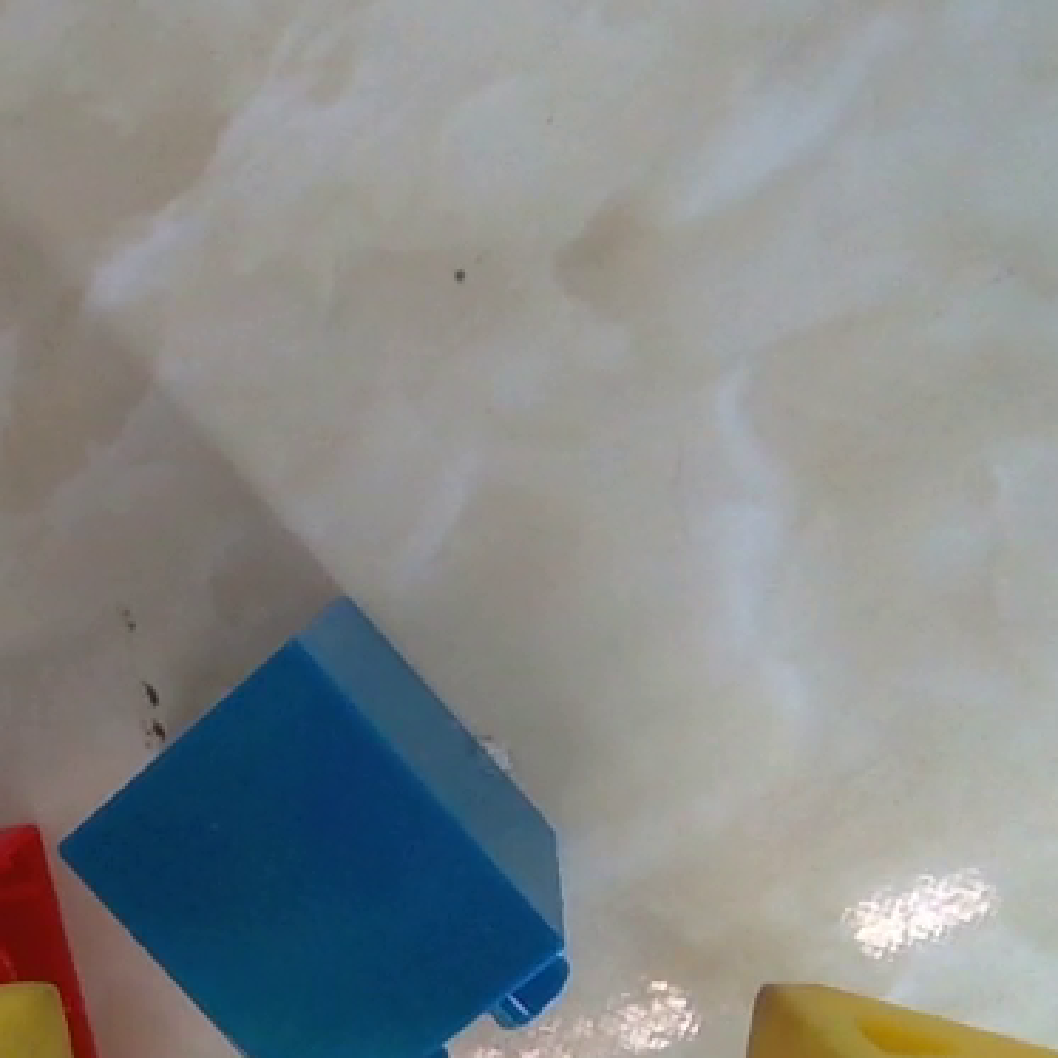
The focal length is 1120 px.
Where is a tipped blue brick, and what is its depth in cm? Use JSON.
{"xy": [319, 906], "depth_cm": 10.5}
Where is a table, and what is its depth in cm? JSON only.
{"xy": [772, 353], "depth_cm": 12.3}
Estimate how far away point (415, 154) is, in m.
0.124
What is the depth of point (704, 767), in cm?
13.1
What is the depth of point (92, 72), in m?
0.126
